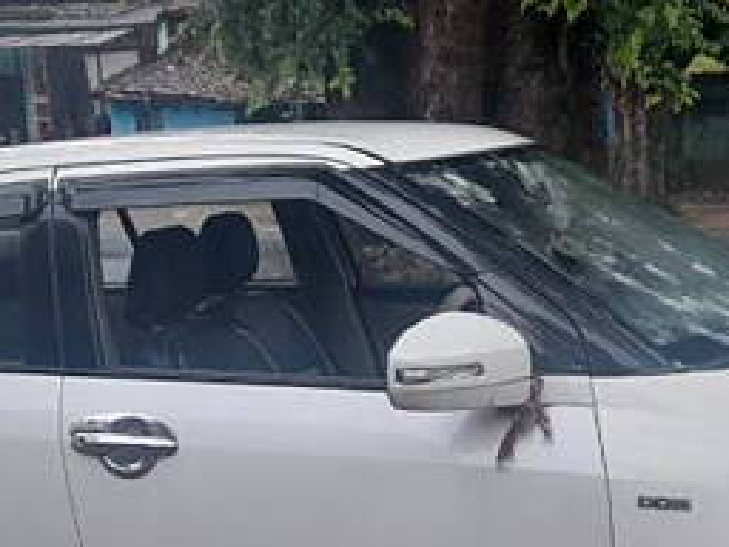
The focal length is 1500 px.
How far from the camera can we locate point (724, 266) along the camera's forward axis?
3963 mm

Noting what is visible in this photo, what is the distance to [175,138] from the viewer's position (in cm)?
380

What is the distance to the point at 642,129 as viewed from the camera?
891 cm

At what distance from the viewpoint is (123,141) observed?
3.79 m

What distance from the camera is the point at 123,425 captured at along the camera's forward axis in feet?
11.0

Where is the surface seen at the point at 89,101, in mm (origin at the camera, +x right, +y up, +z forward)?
(-5515, 3431, 30931)

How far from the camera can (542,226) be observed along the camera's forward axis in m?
3.55

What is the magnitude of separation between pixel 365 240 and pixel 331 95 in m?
4.46

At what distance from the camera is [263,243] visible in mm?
4099

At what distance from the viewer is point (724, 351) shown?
10.7 feet

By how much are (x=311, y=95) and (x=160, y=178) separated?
15.5ft

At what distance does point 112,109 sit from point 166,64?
1330 millimetres

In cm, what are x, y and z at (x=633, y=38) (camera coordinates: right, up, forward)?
(128, 111, 722)

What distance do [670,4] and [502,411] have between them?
4.51 m

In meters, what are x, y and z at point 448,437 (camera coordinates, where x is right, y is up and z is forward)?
(0.17, -0.34, 3.10)

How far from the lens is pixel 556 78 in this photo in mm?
7664

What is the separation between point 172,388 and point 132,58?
1127 inches
